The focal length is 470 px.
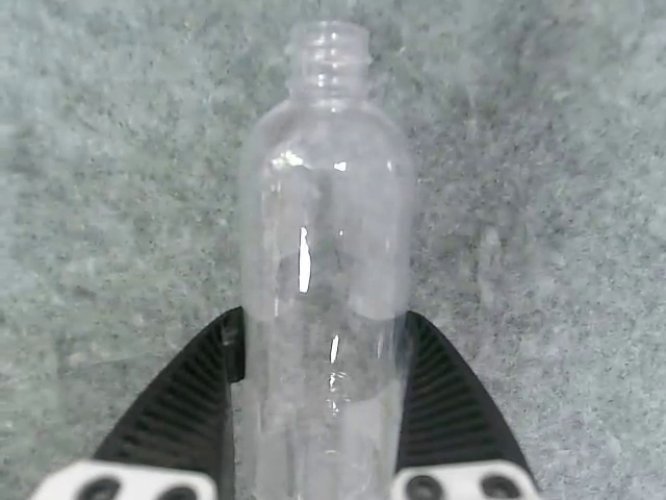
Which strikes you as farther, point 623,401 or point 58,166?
point 623,401

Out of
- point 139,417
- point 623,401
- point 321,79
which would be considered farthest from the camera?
point 623,401

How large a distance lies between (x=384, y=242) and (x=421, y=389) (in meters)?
0.054

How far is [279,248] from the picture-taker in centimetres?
13.9

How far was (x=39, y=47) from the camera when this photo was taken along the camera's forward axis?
13.0 centimetres

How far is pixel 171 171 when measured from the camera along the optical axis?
14.3 cm

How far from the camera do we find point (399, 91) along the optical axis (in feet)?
0.488

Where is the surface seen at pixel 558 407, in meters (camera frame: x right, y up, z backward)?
(0.086, -0.063, -0.189)

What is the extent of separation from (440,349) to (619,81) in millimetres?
116

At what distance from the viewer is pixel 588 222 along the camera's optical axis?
171 mm

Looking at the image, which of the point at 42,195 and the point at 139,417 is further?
the point at 42,195

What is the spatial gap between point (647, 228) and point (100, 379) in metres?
0.200

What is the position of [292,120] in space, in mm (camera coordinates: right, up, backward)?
(-14, 37, -133)

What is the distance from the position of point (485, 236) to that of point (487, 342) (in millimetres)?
41

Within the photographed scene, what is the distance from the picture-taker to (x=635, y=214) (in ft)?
0.570

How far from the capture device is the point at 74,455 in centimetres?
15.7

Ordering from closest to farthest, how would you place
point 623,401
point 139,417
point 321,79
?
1. point 139,417
2. point 321,79
3. point 623,401

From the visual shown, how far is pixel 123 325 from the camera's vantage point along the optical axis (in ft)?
0.494

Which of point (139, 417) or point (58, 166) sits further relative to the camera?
point (58, 166)

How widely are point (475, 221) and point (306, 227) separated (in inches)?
2.44

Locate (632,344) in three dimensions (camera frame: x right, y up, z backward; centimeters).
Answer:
(11.5, -3.7, -18.7)

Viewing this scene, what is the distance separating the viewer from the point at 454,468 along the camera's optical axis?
0.265ft

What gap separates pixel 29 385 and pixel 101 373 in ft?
0.073
